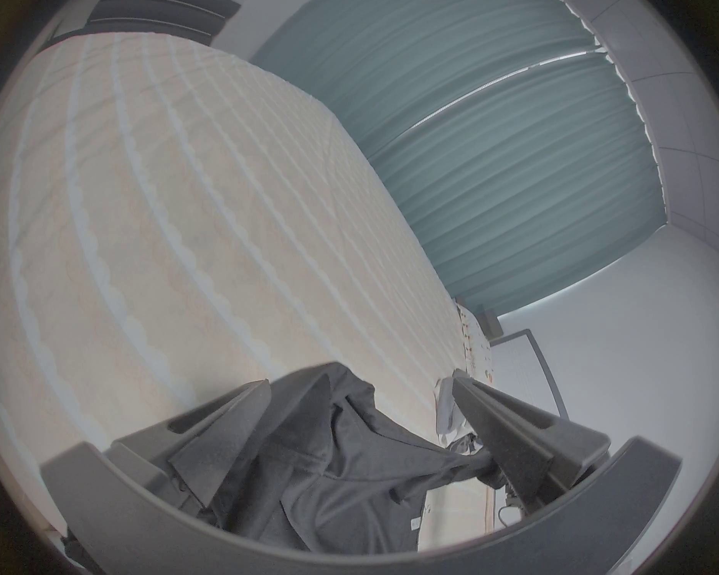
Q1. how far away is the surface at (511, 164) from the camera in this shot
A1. Its depth is about 104 cm.

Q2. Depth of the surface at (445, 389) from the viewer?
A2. Maybe 48 cm.

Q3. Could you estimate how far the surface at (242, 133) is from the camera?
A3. I'd estimate 27 cm.

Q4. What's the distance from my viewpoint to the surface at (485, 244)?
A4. The depth is 136 cm.

